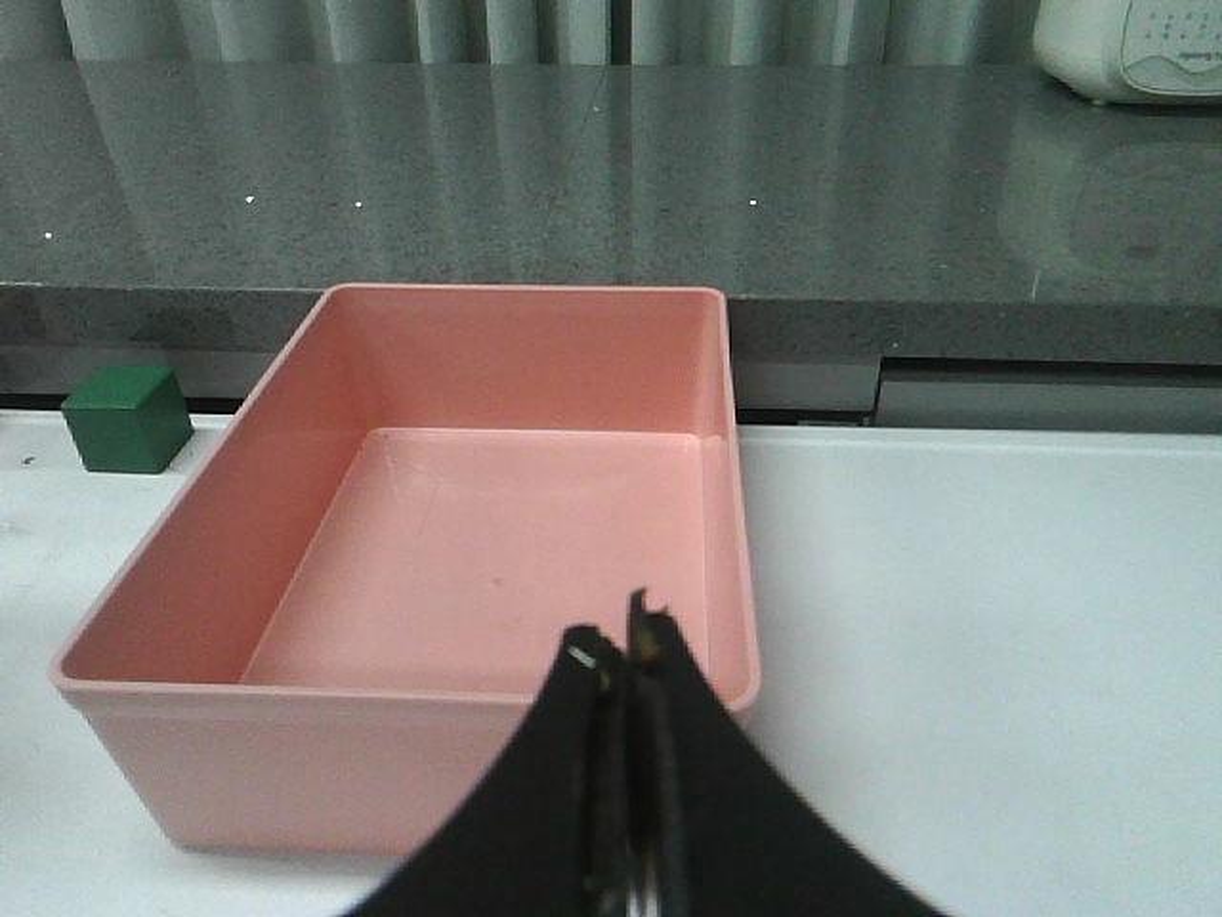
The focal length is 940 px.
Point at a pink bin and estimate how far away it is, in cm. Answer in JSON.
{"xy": [401, 696], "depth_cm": 30.7}
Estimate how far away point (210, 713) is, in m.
0.32
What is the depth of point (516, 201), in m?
0.73
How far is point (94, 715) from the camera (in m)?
0.32
